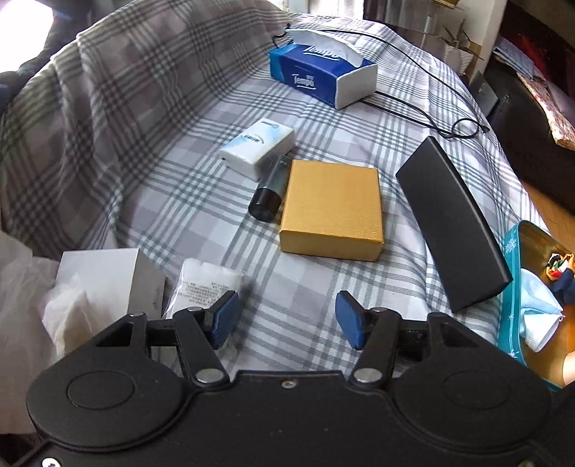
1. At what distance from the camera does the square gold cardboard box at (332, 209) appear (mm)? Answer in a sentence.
The square gold cardboard box at (332, 209) lies at roughly 224 mm from the camera.
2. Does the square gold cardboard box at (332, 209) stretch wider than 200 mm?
No
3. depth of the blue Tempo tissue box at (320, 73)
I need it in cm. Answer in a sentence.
Relative to the camera, the blue Tempo tissue box at (320, 73) sits at a depth of 34.1 cm.
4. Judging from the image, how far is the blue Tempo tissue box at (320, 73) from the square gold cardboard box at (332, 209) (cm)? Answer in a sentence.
In the real scene, the blue Tempo tissue box at (320, 73) and the square gold cardboard box at (332, 209) are separated by 24.3 cm, point to point.
